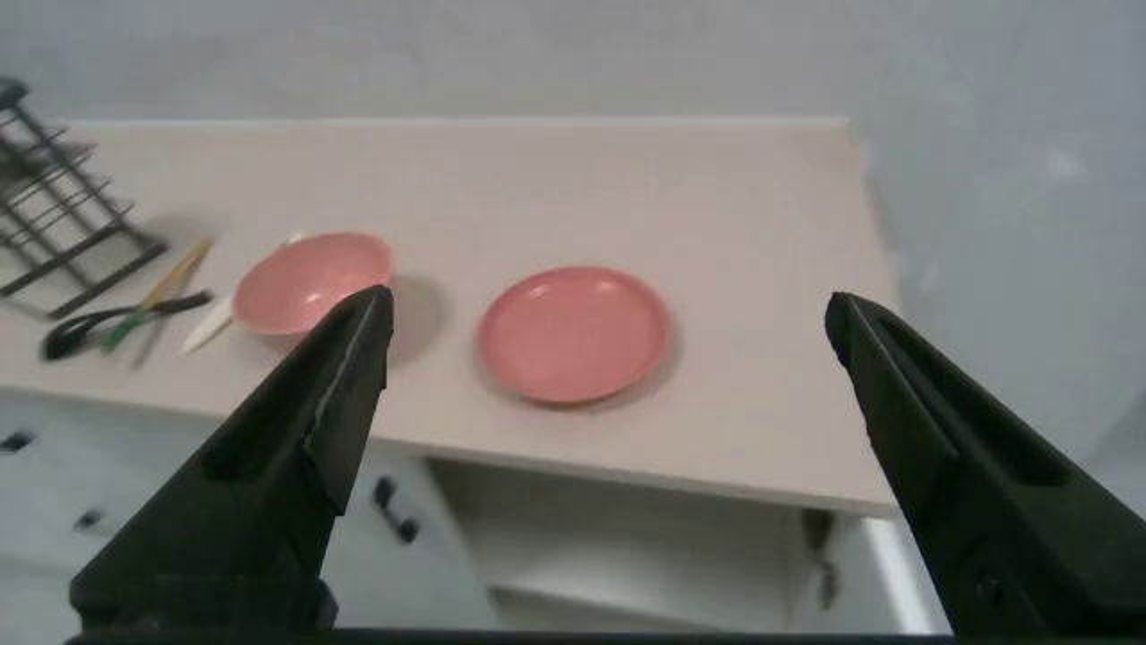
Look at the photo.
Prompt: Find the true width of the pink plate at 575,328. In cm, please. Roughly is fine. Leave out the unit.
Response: 18

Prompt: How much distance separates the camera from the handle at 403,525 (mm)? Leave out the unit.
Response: 645

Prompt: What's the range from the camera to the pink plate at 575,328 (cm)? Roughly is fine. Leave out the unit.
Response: 57

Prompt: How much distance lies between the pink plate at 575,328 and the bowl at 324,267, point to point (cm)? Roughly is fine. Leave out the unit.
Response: 26

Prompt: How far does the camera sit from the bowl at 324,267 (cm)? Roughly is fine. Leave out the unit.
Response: 60

